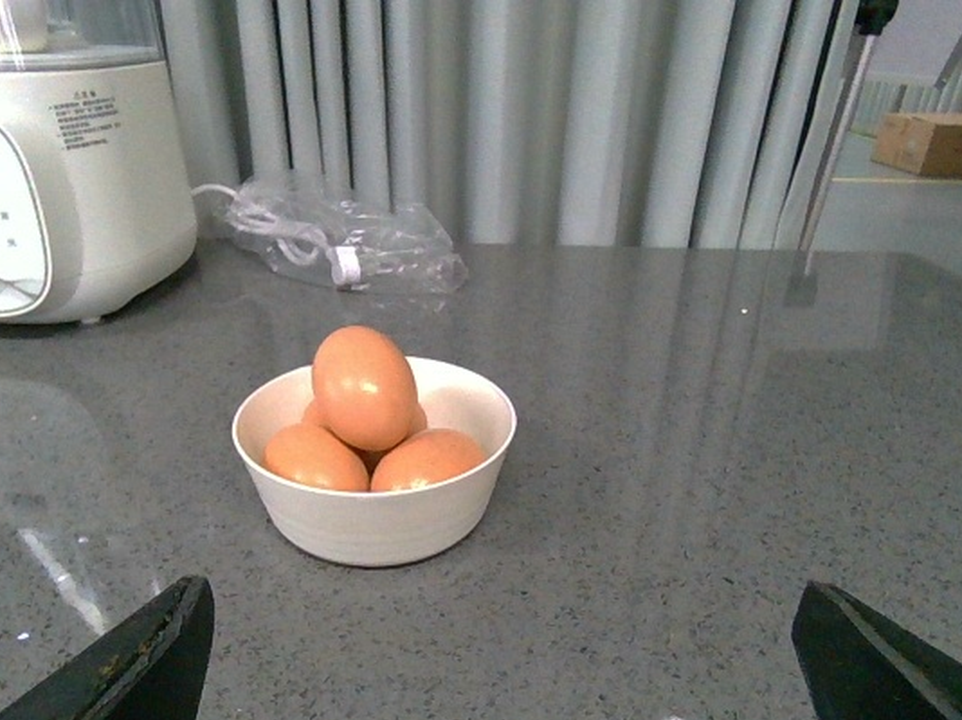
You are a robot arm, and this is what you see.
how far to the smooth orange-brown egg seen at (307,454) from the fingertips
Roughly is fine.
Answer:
20 cm.
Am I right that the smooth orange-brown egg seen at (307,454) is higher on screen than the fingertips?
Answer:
Yes.
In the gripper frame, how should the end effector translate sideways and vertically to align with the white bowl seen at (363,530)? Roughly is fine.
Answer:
3 cm to the left; 10 cm down.
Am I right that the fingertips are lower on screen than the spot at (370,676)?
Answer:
No.
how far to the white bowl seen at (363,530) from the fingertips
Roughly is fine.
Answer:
18 cm.
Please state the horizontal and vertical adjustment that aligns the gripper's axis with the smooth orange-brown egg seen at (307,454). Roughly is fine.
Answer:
6 cm to the left; 8 cm down.
